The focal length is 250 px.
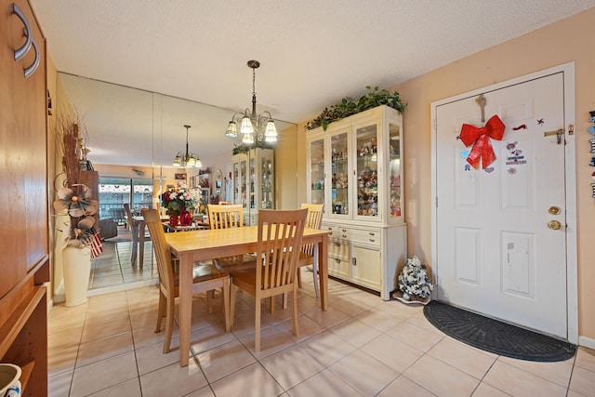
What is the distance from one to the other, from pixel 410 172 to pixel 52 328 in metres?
3.70

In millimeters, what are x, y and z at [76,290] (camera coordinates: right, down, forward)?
(-2257, 941, 2598)

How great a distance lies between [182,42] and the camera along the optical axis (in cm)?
216

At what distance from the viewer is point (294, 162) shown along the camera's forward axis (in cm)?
457

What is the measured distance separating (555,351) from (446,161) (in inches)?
66.7

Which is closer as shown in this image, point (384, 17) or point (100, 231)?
point (384, 17)

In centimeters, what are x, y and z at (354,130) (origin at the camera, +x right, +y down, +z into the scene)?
(70, -84, 313)

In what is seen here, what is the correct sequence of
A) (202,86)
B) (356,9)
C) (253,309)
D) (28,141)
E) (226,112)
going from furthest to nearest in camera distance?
(226,112) → (202,86) → (253,309) → (356,9) → (28,141)

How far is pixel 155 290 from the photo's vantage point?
302 cm

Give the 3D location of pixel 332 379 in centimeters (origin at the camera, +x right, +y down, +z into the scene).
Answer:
(21, 111, 155)

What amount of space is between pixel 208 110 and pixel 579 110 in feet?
12.6

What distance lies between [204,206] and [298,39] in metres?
2.65

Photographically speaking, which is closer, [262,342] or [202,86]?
[262,342]

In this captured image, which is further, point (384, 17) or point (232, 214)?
point (232, 214)

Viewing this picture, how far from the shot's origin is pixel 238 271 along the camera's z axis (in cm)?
224

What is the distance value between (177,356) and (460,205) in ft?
9.03

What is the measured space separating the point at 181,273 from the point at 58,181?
205cm

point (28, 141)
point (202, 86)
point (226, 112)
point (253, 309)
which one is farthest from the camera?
point (226, 112)

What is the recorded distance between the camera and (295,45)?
7.25 feet

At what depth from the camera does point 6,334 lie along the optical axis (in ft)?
2.14

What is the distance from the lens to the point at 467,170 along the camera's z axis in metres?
2.45

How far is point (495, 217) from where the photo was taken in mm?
2281

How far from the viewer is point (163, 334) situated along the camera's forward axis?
6.73 ft
